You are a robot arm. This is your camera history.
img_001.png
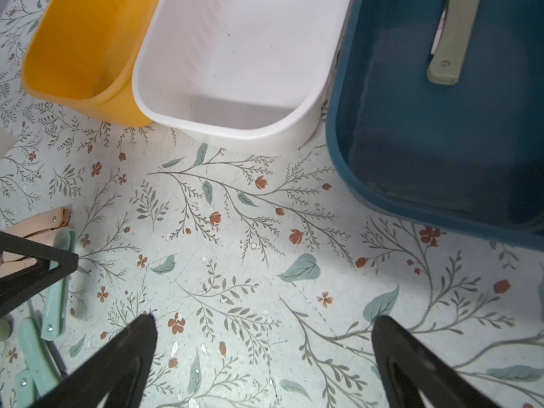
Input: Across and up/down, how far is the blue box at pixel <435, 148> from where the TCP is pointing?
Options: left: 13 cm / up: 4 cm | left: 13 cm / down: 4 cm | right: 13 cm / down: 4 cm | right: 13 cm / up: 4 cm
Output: right: 13 cm / up: 4 cm
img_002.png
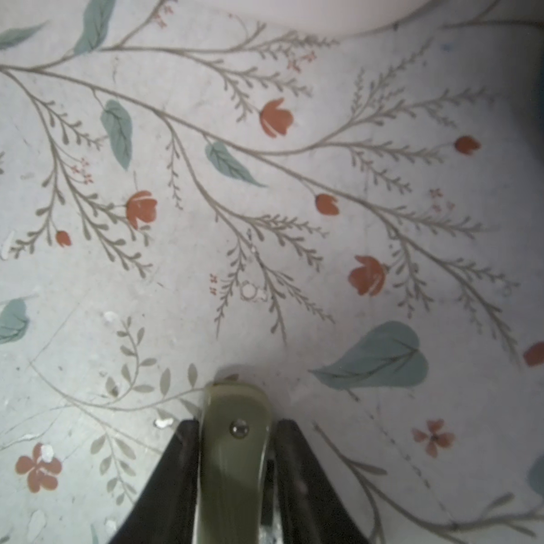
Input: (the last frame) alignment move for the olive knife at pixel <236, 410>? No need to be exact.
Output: Left: 0 cm / up: 1 cm
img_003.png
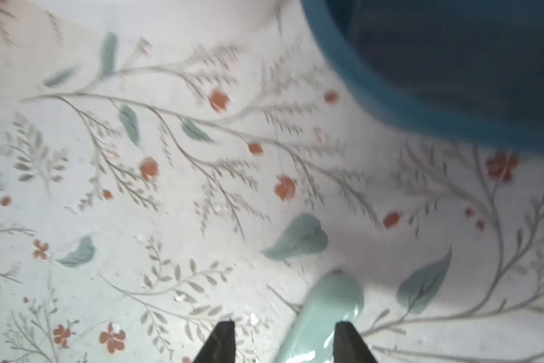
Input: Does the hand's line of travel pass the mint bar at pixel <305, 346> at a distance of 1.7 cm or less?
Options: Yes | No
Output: No
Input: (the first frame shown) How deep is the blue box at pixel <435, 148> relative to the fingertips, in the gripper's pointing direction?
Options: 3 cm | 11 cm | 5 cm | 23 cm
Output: 11 cm
